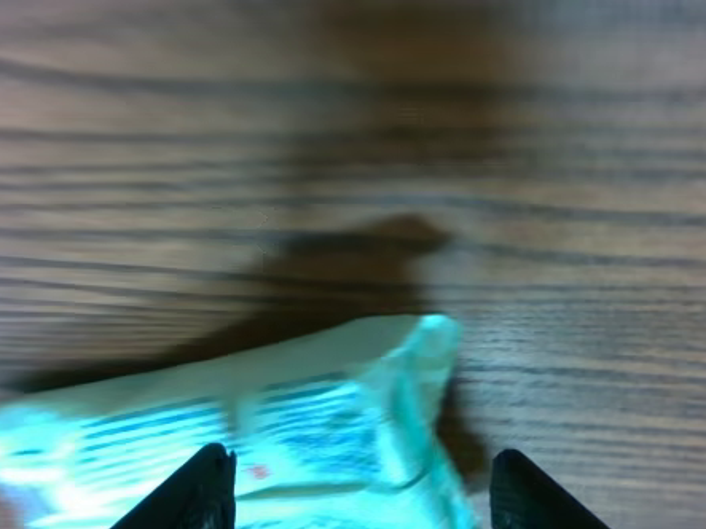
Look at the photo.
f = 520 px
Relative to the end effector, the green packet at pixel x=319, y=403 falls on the left.
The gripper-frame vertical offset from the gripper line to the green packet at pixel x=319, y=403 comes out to 0.9 cm up.
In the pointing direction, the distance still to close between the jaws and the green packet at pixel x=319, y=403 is 0.8 cm.
